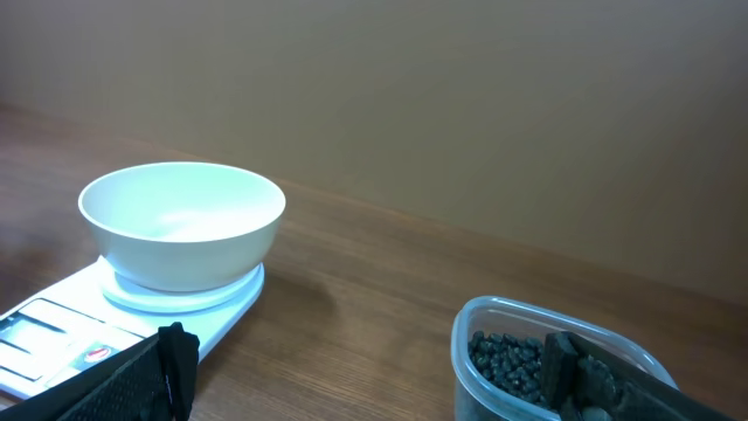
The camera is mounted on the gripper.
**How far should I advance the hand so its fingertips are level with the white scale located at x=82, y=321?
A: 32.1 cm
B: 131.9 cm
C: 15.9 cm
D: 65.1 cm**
C

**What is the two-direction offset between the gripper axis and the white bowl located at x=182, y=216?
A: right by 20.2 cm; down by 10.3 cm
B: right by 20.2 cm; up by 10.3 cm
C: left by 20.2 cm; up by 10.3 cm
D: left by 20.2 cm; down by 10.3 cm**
D

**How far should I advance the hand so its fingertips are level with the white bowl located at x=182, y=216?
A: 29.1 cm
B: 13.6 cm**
A

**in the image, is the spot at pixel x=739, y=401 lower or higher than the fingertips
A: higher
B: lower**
B

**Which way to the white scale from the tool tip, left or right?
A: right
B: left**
B

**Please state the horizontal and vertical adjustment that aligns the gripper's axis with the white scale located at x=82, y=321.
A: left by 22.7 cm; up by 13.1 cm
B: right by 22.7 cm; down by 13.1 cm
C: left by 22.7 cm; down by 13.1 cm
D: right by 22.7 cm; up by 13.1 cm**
C

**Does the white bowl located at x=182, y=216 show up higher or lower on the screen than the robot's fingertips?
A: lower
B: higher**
B

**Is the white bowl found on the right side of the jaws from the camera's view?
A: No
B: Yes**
A

